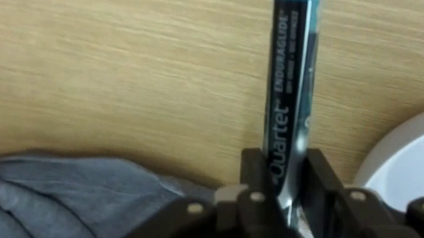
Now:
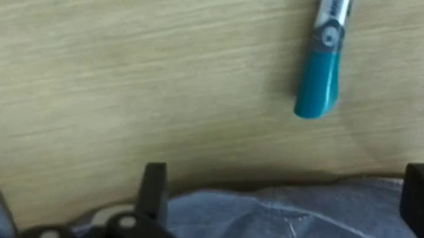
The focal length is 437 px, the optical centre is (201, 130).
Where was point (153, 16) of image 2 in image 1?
[130, 16]
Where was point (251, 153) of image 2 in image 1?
[169, 146]
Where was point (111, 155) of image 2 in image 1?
[64, 108]
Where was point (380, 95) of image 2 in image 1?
hidden
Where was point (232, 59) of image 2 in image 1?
[177, 68]
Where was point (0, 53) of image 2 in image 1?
[12, 1]
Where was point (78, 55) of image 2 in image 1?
[68, 24]
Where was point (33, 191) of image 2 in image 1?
out of view
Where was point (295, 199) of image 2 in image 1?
[187, 188]
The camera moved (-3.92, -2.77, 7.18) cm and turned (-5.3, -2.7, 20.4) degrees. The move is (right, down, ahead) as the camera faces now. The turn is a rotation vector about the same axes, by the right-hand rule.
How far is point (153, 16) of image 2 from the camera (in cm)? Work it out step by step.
Match in image 1: (130, 16)
Lens distortion: small
Corrected for the turn = (130, 16) rotated by (5.3, 2.7, -20.4) degrees = (106, 3)
Disparity in x = 106 - 153 = -47 px
Pixels from centre = 106 - 201 = -95 px
Depth = (focal length * move right - pixels from centre * move ahead) / disparity = (437 * (-3.92) - (-95) * 7.18) / (-47) = (-1713.04 - (-682.1)) / (-47) = -1030.94 / (-47) = 21.9 cm
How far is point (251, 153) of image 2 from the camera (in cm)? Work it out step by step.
Match in image 1: (169, 146)
Lens distortion: small
Corrected for the turn = (169, 146) rotated by (5.3, 2.7, -20.4) degrees = (190, 113)
Disparity in x = 190 - 251 = -61 px
Pixels from centre = 190 - 201 = -11 px
Depth = (focal length * move right - pixels from centre * move ahead) / disparity = (437 * (-3.92) - (-11) * 7.18) / (-61) = (-1713.04 - (-78.98)) / (-61) = -1634.06 / (-61) = 26.8 cm
